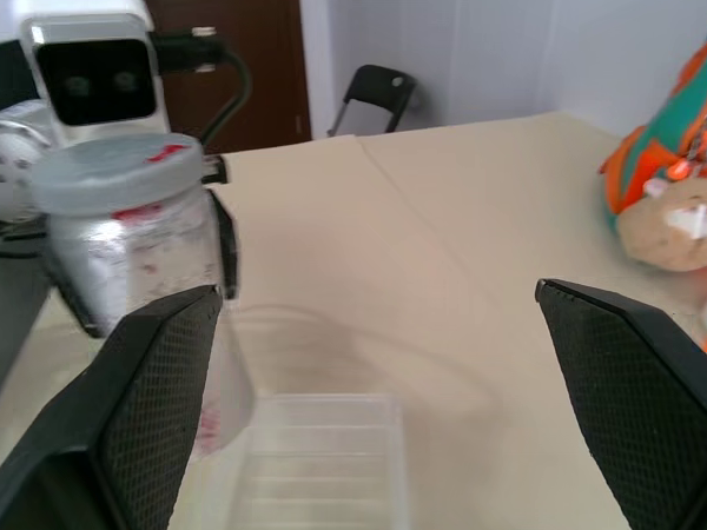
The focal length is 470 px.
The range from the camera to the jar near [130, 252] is 5.5 in.
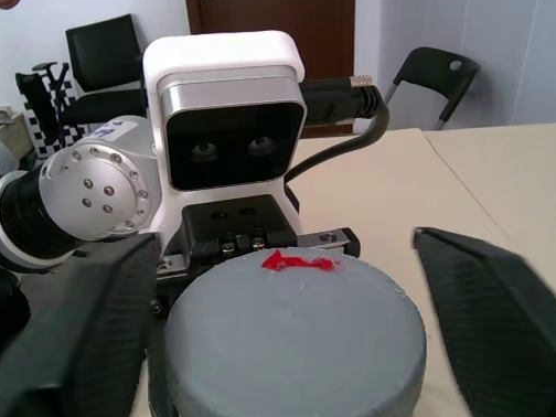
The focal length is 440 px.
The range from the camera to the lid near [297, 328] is 3.2 in.
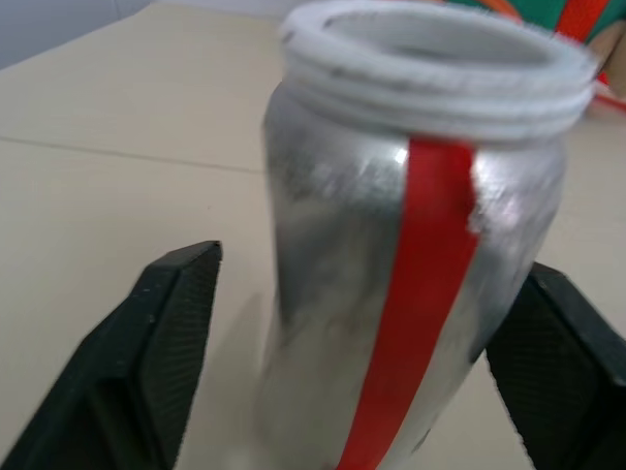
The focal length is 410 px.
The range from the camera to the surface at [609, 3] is 13.2 in.
